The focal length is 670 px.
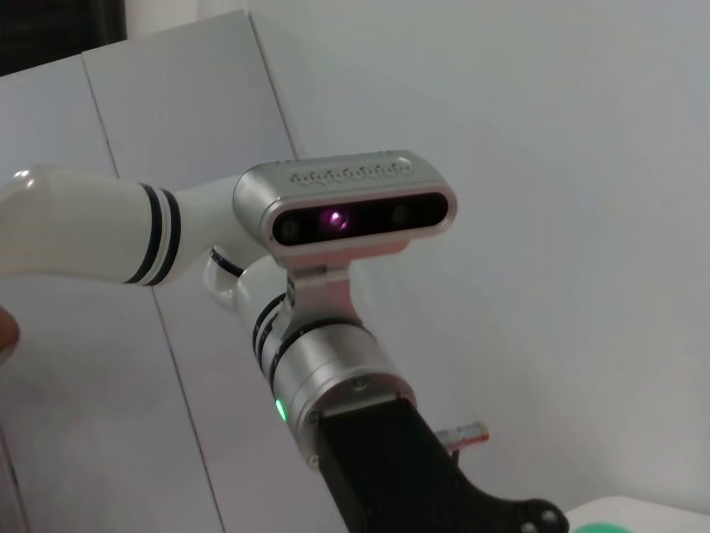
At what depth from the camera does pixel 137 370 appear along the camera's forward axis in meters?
1.176

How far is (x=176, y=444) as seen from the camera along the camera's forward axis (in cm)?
117.0

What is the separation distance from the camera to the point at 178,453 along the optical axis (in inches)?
46.03

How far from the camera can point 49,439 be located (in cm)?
114.3

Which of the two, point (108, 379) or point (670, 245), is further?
point (108, 379)

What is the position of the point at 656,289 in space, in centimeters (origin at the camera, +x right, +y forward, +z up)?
(26.2, 60.6, -1.9)

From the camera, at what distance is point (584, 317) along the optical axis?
0.696 m

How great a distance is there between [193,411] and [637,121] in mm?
886

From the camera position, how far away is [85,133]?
125.1 centimetres

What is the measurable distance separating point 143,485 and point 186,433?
10.9 cm

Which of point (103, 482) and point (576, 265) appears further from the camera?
point (103, 482)

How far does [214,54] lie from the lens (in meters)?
1.323

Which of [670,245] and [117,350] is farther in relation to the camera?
[117,350]

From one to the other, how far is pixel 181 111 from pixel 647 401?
0.988 metres

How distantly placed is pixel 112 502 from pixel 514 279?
0.797m

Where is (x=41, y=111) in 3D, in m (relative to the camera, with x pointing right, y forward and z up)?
(-0.587, 1.241, 0.286)

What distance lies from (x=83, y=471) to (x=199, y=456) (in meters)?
0.190

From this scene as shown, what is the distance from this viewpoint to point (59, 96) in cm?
125.2

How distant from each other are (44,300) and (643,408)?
0.969 meters

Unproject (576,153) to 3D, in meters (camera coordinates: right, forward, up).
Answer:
(0.205, 0.649, 0.110)

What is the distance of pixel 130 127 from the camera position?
1.267 meters
